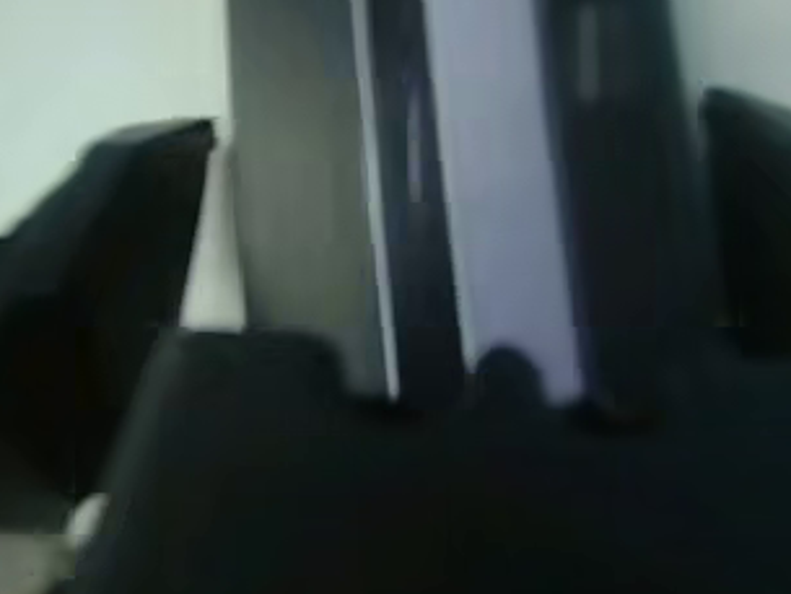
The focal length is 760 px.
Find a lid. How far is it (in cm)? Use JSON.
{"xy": [491, 47], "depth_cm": 10.1}
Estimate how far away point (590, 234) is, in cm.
9.6
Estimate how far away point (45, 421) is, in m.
0.084
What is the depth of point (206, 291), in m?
0.130
